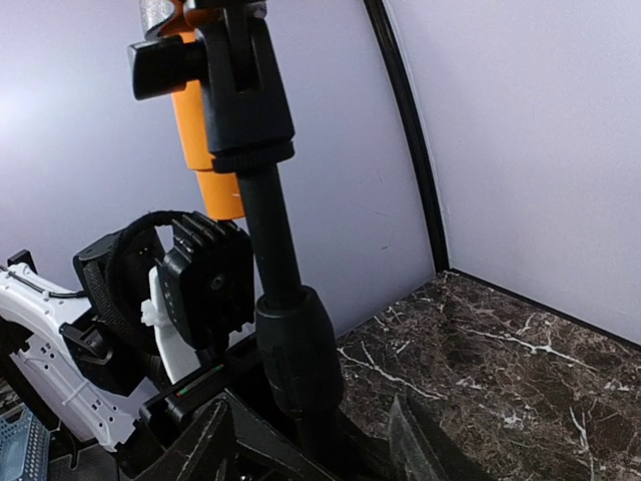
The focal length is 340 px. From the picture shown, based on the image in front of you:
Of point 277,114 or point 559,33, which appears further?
point 559,33

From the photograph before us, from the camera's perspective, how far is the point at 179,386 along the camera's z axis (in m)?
0.15

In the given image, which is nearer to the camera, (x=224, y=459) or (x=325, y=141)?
(x=224, y=459)

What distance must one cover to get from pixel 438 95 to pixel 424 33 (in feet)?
0.44

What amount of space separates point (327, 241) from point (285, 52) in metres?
0.39

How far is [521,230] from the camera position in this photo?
0.58m

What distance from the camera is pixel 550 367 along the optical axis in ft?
1.44

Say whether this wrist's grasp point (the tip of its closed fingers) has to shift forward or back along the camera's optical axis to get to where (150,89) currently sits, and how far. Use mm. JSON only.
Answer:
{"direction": "back", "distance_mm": 26}

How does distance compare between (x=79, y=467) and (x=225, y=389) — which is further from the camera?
(x=79, y=467)

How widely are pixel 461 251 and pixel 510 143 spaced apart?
323 mm

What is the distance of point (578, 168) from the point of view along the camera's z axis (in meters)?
0.42

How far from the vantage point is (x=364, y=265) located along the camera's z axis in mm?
774

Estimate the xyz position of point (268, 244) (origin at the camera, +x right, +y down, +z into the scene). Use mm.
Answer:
(-11, 1, 88)

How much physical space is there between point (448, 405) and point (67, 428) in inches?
30.60

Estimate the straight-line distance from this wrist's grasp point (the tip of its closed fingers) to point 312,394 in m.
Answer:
0.009

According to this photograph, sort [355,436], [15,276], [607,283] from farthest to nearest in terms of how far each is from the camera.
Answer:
[607,283]
[15,276]
[355,436]

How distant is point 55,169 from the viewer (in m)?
0.47

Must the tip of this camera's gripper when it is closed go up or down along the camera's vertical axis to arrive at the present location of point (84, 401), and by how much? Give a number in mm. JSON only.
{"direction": "down", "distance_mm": 163}

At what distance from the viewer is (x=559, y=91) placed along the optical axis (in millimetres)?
393

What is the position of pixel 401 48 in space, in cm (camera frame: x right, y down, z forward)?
(19.8, -42.5, 65.9)

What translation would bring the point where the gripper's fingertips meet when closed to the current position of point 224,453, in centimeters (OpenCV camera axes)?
(-2.6, 1.0, -0.9)

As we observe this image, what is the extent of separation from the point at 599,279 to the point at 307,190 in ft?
1.90

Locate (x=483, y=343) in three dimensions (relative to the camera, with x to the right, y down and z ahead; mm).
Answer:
(314, 186, 555)

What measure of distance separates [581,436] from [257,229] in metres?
0.52

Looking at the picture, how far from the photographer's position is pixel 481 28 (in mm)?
460

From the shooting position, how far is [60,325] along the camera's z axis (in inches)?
9.35

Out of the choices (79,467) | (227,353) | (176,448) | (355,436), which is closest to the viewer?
(176,448)
